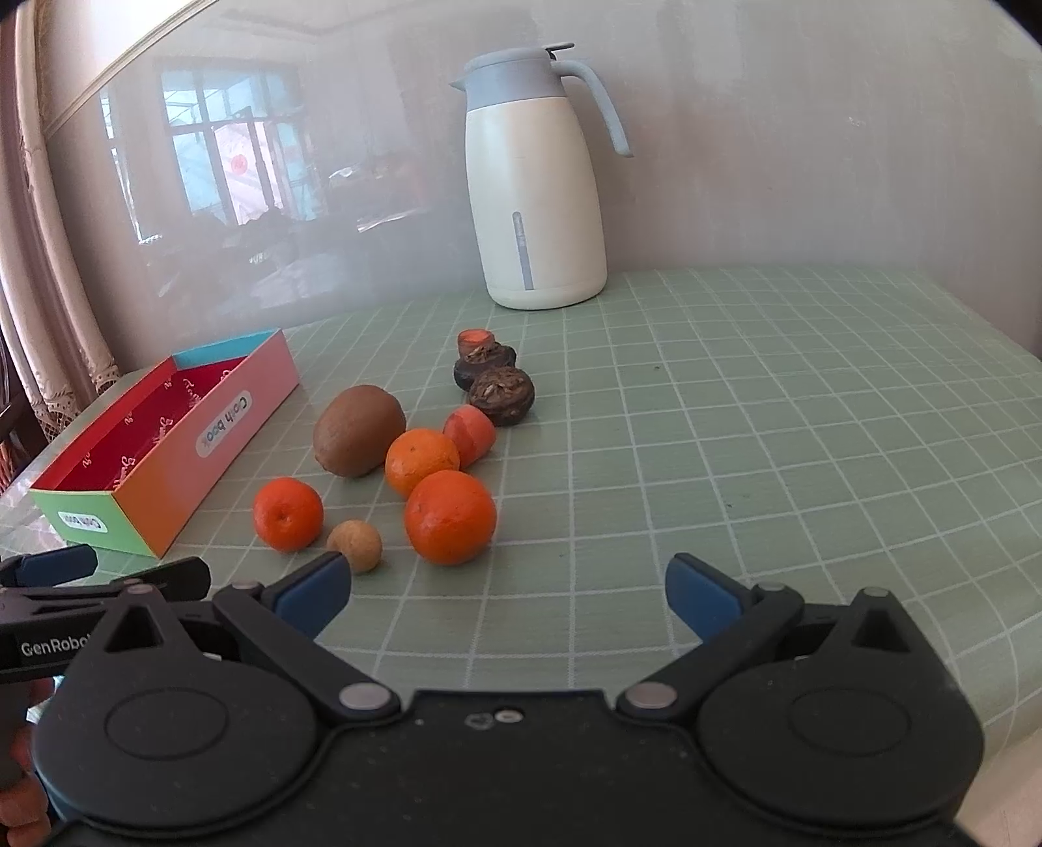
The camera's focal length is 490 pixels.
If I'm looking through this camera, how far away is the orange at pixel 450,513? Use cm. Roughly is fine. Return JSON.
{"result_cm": 20}
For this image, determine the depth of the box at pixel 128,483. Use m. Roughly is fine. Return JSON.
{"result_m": 0.23}
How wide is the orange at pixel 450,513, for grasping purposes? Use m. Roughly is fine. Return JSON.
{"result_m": 0.04}
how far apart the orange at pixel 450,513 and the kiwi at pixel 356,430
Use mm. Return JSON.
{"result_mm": 99}
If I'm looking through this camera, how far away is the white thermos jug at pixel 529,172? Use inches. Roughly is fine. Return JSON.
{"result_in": 15}
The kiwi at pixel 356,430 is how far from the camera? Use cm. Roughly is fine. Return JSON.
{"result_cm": 26}
